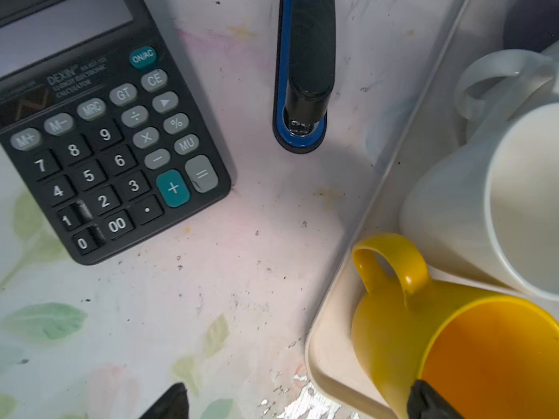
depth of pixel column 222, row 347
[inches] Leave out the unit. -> 7.8
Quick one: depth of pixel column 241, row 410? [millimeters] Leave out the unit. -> 194
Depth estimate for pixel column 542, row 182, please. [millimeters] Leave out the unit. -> 143
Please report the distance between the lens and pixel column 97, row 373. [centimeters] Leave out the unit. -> 19.5
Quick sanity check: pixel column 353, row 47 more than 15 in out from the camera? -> No
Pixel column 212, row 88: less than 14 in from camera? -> Yes
